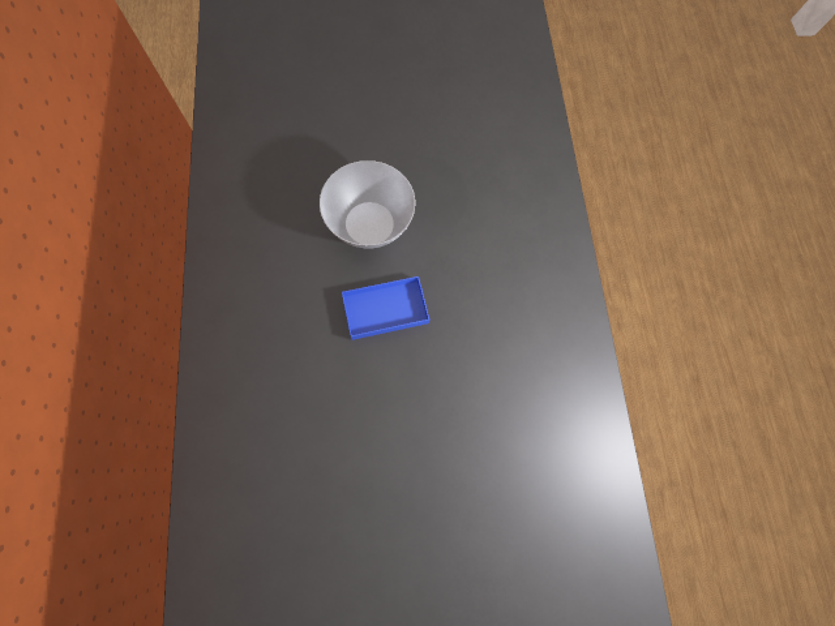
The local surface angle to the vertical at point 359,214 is 89°.
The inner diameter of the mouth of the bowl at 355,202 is 14.3 centimetres.
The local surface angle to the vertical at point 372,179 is 25°.
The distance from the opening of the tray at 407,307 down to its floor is 1.8 centimetres.
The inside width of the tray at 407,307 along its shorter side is 7.0 centimetres.
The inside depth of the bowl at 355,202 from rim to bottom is 7.0 centimetres.
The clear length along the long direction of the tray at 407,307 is 12.0 centimetres.
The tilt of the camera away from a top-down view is 17°.
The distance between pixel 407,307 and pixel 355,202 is 20.1 centimetres.
